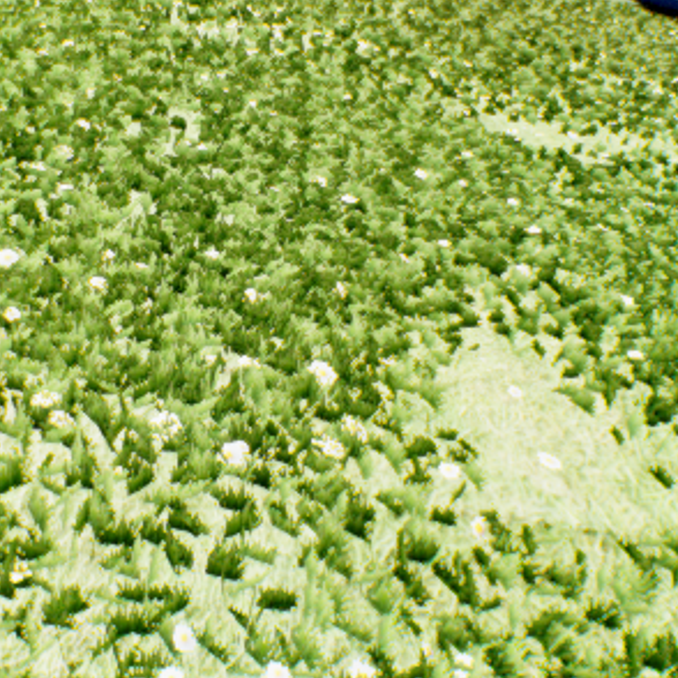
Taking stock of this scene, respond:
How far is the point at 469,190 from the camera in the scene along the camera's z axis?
4163 millimetres

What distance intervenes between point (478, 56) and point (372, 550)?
5.61m

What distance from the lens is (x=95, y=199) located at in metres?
2.98

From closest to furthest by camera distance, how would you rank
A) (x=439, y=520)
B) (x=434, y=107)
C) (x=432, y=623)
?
(x=432, y=623) < (x=439, y=520) < (x=434, y=107)

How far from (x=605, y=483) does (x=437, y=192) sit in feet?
5.67

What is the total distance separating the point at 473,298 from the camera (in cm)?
337

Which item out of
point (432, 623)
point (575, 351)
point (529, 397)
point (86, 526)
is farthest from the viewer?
point (575, 351)

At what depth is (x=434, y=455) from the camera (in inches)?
104

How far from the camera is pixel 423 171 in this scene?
13.6 feet

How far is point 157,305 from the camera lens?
2.58 m

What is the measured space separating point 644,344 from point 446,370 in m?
1.06

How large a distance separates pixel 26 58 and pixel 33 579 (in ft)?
10.1

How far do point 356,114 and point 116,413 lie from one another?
9.87 feet

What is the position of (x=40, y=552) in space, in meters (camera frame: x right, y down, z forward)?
(-0.73, 0.51, 1.81)

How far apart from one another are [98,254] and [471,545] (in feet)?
5.17

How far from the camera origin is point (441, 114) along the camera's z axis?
5203 millimetres

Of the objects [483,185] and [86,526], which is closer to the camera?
[86,526]

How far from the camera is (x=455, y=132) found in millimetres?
4928

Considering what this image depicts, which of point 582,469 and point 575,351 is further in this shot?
point 575,351

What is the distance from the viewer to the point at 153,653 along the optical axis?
176 cm

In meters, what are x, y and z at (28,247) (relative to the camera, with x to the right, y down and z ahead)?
(-1.16, -0.34, 2.60)

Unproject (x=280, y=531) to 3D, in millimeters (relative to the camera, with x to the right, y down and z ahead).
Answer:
(-181, 516, 2183)

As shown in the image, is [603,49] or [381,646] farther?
[603,49]
